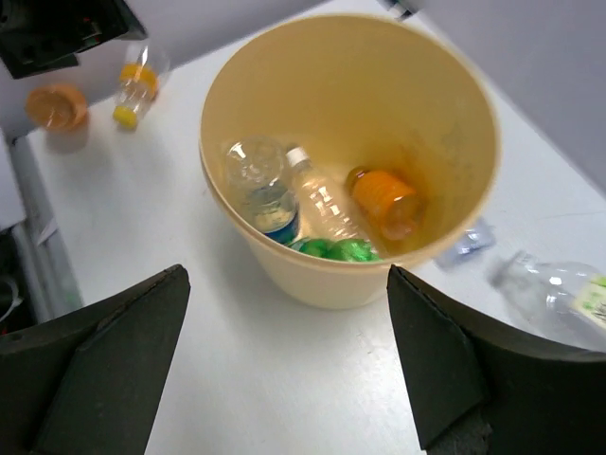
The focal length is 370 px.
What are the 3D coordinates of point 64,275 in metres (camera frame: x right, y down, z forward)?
(-0.328, 0.058, 0.505)

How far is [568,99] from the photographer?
1.649 feet

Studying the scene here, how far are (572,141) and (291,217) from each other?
0.437m

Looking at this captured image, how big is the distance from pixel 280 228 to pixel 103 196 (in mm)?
319

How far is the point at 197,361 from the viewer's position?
0.455m

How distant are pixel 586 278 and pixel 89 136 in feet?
2.331

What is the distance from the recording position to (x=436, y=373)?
0.316 feet

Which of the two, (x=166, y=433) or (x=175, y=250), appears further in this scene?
(x=175, y=250)

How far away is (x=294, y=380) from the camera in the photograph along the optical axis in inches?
17.47

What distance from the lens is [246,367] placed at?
17.76 inches

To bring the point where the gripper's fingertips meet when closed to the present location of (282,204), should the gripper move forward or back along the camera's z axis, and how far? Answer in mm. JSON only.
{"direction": "forward", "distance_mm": 226}

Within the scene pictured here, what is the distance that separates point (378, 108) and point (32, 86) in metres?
0.546

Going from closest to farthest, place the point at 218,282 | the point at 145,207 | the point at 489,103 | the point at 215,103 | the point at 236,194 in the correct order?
the point at 489,103 → the point at 215,103 → the point at 236,194 → the point at 218,282 → the point at 145,207

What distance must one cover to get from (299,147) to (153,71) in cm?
30.1

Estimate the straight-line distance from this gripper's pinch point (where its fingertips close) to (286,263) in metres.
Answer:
0.127

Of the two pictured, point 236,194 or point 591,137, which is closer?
point 236,194

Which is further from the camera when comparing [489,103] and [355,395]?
[355,395]

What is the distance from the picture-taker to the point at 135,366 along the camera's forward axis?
0.103 metres

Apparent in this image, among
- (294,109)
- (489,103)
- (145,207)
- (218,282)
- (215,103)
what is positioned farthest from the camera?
(145,207)

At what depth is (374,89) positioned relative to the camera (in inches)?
15.33

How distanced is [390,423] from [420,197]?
262 millimetres

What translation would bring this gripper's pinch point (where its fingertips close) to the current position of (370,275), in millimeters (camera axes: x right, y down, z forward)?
(53, 13, 110)

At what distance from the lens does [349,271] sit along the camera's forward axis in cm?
24.7

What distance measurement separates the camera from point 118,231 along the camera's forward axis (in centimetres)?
52.5

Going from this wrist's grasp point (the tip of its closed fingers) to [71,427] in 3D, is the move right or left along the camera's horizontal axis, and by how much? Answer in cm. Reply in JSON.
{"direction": "left", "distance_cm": 4.1}

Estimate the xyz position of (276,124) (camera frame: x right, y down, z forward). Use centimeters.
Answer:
(-3.0, -12.3, 42.0)

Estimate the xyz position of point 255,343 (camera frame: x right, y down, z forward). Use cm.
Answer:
(-6.0, 13.7, 46.1)
